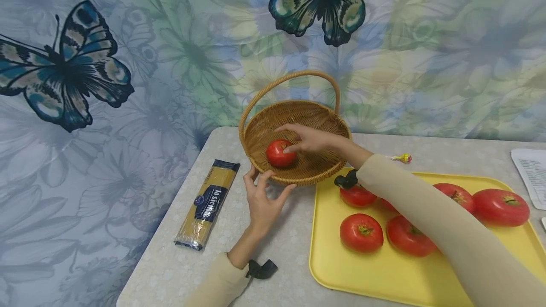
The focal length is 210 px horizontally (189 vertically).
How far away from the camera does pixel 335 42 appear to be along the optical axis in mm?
406

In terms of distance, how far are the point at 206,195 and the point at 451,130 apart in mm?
683

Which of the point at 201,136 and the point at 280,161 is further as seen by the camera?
the point at 201,136

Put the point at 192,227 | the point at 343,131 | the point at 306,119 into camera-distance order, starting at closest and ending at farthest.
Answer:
the point at 192,227
the point at 343,131
the point at 306,119

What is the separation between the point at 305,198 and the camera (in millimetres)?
521

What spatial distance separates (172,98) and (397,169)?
0.58m

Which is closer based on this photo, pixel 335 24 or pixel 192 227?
pixel 335 24

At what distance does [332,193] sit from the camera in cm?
52.0

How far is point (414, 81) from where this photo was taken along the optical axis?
457 millimetres

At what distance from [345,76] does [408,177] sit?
0.30 m

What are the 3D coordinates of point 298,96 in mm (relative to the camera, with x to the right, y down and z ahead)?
(53, -176, 575)

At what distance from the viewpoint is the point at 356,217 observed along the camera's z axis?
0.42 meters

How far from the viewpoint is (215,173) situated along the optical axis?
0.57m

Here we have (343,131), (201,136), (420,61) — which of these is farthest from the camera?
(201,136)

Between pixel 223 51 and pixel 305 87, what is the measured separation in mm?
221

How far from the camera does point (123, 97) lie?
41.2 centimetres

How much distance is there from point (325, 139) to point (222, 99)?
364 mm

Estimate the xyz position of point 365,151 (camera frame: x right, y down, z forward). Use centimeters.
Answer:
(16.1, -0.2, 38.4)

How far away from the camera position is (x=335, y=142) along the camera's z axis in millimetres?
403

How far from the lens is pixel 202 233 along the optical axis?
47.6 centimetres

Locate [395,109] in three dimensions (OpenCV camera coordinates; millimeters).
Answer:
(306, -124, 538)

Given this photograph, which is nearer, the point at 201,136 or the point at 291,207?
the point at 291,207

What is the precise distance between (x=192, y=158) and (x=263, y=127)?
245mm
